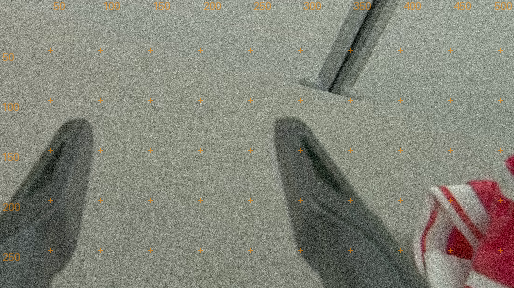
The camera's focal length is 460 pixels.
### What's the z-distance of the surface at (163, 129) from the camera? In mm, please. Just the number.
307

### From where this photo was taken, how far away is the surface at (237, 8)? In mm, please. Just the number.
718

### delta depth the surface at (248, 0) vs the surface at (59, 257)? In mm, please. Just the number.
630

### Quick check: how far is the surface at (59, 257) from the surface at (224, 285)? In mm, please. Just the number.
151

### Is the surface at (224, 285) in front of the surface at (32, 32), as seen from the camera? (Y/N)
Y.

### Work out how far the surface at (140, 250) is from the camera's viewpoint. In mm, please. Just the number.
223

